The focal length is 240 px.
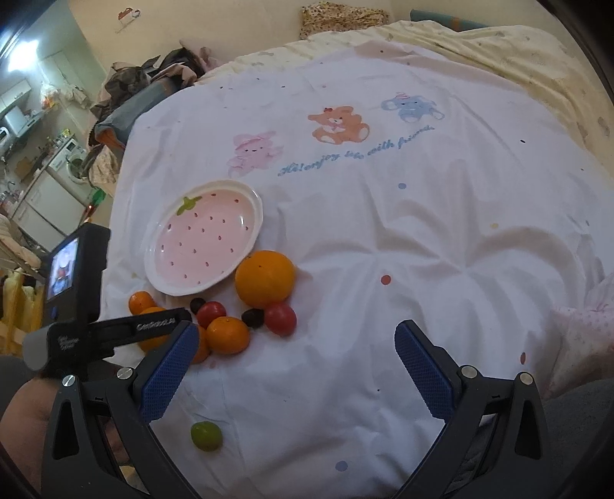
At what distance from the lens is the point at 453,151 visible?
0.268 meters

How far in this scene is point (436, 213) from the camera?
0.239 meters

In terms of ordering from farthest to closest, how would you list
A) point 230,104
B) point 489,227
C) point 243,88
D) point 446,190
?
point 243,88, point 230,104, point 446,190, point 489,227

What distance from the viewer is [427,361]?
0.075m

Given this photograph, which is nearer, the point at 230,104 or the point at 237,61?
the point at 230,104

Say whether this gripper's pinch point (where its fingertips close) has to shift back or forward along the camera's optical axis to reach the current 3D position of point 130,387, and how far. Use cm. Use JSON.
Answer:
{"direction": "back", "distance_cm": 7.3}

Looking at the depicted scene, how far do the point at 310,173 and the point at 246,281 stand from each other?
189 mm

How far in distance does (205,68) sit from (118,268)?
4.188ft

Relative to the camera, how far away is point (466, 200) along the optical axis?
22.9 centimetres

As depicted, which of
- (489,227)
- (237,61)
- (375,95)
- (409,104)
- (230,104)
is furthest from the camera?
(237,61)

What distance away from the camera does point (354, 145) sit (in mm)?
341

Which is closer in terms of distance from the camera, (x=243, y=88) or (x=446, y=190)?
(x=446, y=190)

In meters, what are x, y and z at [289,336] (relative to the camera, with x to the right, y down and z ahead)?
(-0.008, 0.077, 0.216)

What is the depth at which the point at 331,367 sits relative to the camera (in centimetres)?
18.2

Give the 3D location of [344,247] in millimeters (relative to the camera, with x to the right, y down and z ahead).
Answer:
(52, -8, 257)

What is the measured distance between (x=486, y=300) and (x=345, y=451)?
0.186 m

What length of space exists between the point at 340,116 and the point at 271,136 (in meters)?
0.140

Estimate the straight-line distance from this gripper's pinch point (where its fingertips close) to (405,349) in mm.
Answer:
60

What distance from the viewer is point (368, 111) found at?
0.382 m

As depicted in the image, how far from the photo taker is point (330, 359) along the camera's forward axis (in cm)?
18.7

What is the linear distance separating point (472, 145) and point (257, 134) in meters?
0.400

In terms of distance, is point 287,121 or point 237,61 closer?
point 287,121

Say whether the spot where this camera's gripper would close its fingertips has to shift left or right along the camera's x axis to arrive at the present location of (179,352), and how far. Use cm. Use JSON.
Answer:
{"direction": "left", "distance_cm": 5.2}

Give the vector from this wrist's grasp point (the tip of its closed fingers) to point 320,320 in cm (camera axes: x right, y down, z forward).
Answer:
(2.1, 2.4, 8.6)

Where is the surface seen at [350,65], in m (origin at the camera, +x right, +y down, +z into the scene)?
(0.161, -0.580, 0.538)

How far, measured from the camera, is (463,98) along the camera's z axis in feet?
1.059

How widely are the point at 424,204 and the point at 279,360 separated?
0.234 metres
